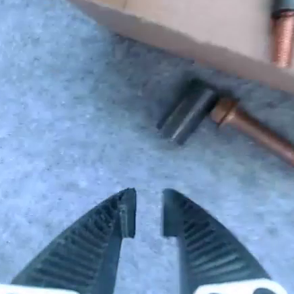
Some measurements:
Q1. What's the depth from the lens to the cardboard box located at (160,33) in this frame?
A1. I'd estimate 13.7 cm.

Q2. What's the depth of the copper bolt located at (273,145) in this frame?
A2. I'd estimate 15.5 cm.

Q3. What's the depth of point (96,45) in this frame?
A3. I'd estimate 20.1 cm.

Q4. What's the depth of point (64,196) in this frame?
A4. I'd estimate 20.5 cm.

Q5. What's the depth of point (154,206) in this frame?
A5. I'd estimate 18.5 cm.

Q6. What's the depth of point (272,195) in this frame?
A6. I'd estimate 16.3 cm.

